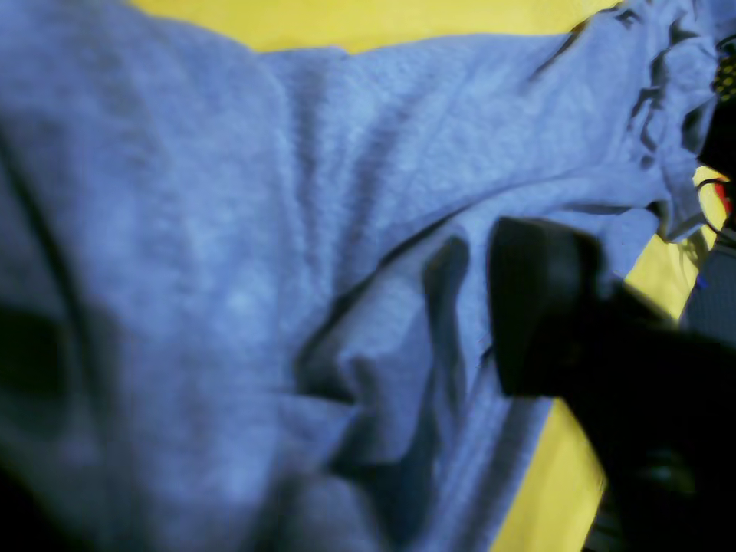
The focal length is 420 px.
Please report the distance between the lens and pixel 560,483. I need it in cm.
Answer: 18.5 centimetres
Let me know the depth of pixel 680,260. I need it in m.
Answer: 0.374 metres
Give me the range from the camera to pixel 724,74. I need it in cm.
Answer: 79.3 centimetres
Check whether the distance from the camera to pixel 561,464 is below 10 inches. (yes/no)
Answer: Yes
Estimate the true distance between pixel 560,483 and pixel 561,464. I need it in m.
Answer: 0.008 metres
